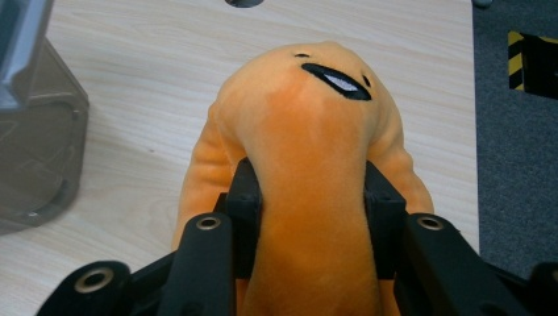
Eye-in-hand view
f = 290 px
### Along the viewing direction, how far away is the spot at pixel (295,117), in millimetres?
76 mm

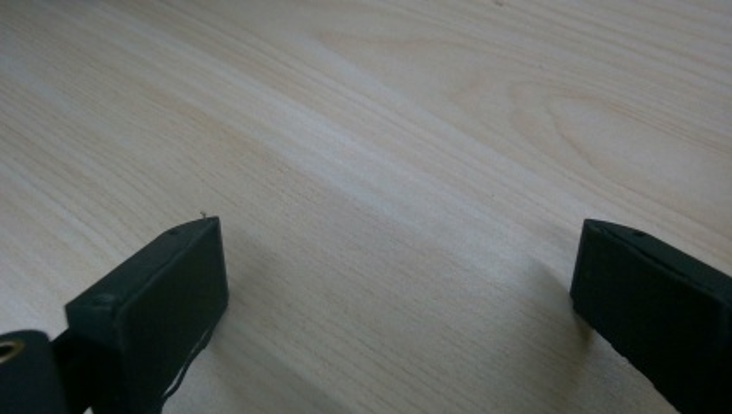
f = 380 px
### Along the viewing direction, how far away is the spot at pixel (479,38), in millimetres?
146 mm

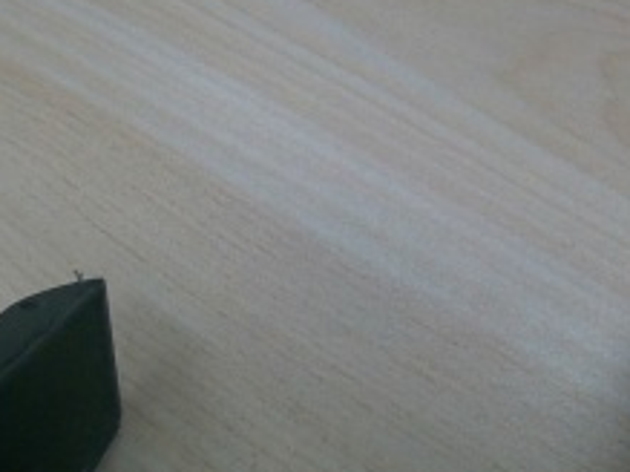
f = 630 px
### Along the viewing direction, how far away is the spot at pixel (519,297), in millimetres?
105 mm

